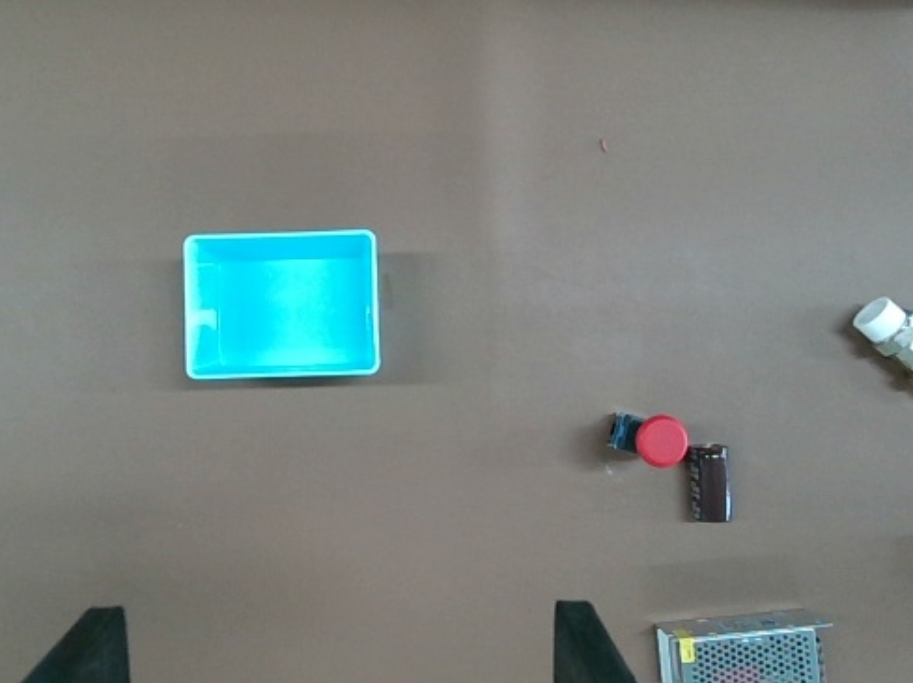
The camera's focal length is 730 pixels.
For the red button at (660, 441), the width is 1.5 inches.
